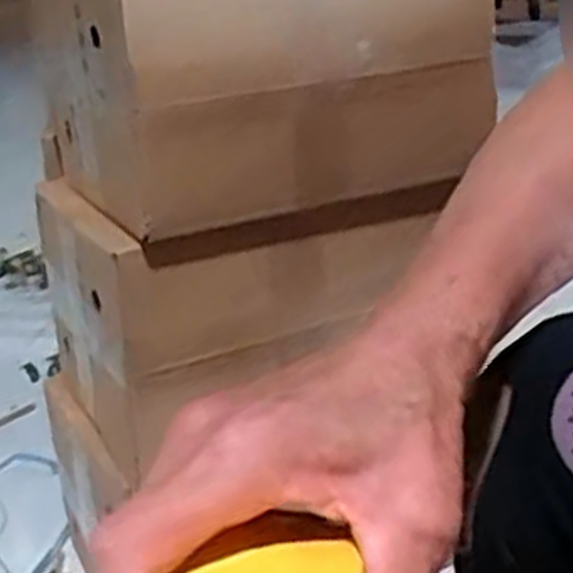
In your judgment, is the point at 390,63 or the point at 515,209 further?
the point at 390,63

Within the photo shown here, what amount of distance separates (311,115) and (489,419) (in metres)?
0.398

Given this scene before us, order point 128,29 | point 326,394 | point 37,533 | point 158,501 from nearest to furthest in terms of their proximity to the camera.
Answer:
point 158,501
point 326,394
point 128,29
point 37,533

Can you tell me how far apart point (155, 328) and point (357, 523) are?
0.466m

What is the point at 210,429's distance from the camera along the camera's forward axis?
0.972 ft

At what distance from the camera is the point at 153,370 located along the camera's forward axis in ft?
2.449

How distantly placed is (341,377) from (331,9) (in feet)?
1.544

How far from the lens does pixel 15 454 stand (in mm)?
1218

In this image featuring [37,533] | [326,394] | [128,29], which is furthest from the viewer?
[37,533]

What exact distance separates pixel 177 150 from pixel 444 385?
0.394m

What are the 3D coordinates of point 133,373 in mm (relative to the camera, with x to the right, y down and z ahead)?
(-109, 62, 739)

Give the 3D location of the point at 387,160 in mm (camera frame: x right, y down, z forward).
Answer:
(78, -98, 785)

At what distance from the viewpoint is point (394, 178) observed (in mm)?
796

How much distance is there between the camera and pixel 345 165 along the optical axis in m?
0.765

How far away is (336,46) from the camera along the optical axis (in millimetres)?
729

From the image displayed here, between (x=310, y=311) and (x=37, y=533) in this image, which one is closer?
(x=310, y=311)

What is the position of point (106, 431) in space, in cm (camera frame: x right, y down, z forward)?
(-13.6, 10.9, 79.0)

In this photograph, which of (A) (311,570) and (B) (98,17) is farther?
(B) (98,17)

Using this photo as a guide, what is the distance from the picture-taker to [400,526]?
290 millimetres

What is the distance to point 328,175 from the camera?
29.93 inches

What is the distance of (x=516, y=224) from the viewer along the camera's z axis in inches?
15.20

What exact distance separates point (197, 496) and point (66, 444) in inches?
28.78

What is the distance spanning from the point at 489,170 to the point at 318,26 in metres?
0.353
